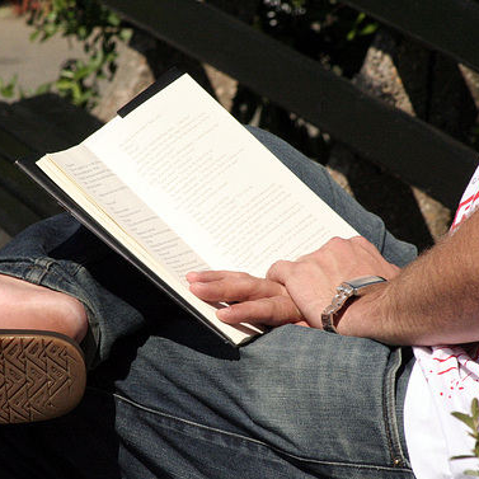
The wristwatch lies at roughly 100.5 cm from the camera.
The estimated depth of the open book @ column 188, row 195 from the camera is 105.9 cm.
